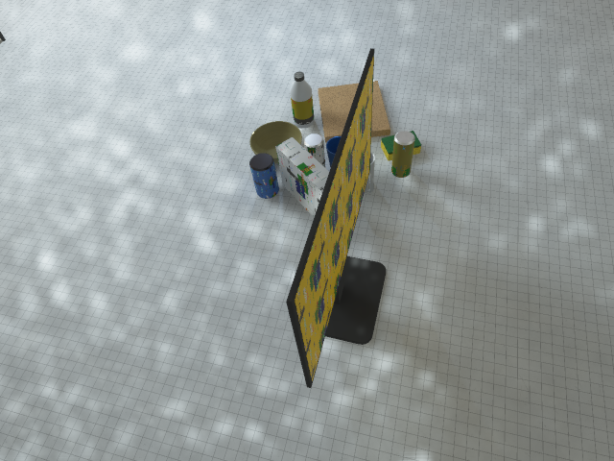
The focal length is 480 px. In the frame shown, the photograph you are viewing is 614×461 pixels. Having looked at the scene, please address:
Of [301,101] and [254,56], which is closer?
[301,101]

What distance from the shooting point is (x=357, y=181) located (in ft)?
3.321

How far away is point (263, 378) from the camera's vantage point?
106.8 centimetres

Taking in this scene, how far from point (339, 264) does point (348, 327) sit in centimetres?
21.5

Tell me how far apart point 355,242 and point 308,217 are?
0.151 meters

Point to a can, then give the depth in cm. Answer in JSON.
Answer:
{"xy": [402, 154], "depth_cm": 129.6}

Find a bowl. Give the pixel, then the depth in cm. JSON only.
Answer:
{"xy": [273, 137], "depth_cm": 148.8}

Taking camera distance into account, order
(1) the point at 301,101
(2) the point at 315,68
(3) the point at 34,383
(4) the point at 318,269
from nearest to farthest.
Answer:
1. (4) the point at 318,269
2. (3) the point at 34,383
3. (1) the point at 301,101
4. (2) the point at 315,68

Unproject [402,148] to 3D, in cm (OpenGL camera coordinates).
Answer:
(25.0, 21.4, -127.9)

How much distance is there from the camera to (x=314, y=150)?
1299mm

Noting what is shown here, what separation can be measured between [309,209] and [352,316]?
1.084ft

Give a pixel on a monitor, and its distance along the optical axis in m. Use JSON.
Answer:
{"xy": [334, 248], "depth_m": 0.873}

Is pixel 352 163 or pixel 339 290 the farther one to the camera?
pixel 339 290

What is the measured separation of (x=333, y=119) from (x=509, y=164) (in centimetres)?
52.5

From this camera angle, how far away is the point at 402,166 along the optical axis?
1.334m

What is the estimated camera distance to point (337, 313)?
1.136m

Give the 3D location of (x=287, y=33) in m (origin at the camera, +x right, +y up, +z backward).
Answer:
(-0.075, 0.750, -1.845)

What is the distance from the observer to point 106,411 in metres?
1.050

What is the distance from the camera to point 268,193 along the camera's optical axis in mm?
1349

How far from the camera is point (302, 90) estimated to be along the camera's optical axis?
1.423m
